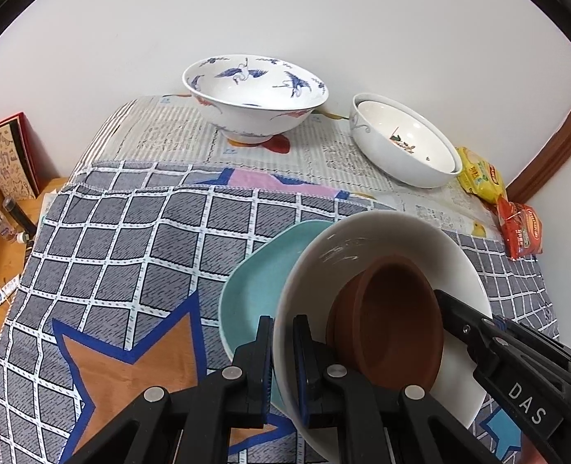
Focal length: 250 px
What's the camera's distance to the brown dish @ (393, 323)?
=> around 12.1cm
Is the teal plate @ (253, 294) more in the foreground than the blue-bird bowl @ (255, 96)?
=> yep
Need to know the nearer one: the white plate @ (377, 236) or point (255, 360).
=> point (255, 360)
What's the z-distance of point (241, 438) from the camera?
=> around 13.3cm
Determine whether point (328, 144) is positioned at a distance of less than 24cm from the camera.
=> nope
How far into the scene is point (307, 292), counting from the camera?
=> around 11.3cm
